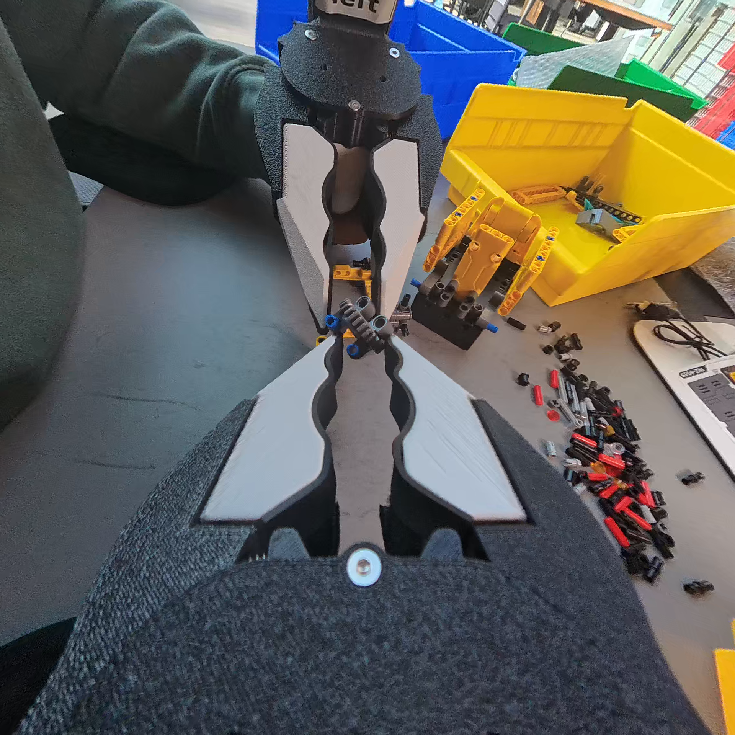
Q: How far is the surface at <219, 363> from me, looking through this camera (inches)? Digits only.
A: 7.8
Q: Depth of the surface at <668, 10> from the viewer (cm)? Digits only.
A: 351.6
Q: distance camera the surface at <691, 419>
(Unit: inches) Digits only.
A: 10.0
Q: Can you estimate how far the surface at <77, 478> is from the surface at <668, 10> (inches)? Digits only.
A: 252.6
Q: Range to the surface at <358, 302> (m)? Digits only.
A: 0.144
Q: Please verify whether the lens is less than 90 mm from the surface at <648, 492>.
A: Nope
